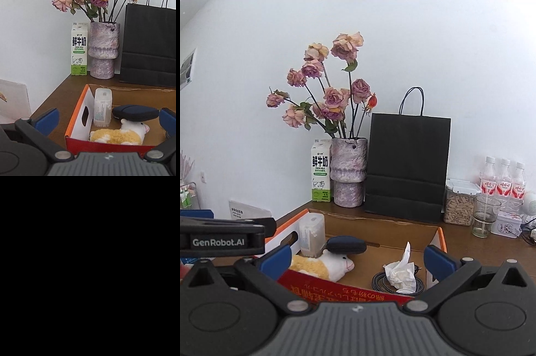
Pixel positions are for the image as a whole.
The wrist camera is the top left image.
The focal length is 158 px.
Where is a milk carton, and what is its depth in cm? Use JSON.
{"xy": [79, 49], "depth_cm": 67.6}
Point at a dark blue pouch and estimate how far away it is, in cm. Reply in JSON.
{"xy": [135, 113], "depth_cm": 33.1}
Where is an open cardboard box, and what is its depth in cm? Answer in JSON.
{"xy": [77, 110], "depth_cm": 33.2}
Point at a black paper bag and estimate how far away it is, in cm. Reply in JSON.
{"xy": [154, 49], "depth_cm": 62.0}
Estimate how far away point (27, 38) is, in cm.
79.8
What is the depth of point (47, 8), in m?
0.731
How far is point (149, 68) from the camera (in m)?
0.643
